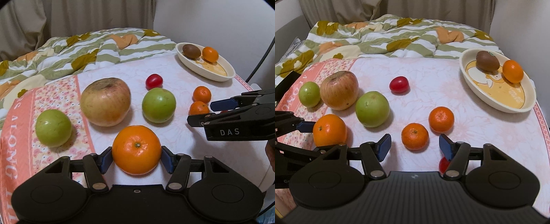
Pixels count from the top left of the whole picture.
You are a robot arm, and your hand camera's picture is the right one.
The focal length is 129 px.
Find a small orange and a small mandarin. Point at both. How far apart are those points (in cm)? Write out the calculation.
Small orange: pixel (513, 71), depth ≈ 22.0 cm
Small mandarin: pixel (415, 136), depth ≈ 15.6 cm
Gap across the image ≈ 25.2 cm
Depth gap = 22.0 - 15.6 = 6.4 cm
Straight-line distance = √(gap across the image² + depth gap²) = √(25.2² + 6.4²) = 26.0 cm
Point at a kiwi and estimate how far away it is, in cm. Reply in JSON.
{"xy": [487, 61], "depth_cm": 24.3}
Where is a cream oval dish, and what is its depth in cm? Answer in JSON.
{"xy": [496, 103], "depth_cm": 17.6}
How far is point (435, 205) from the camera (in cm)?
3.7
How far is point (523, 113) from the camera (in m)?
0.199
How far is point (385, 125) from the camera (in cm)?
19.5
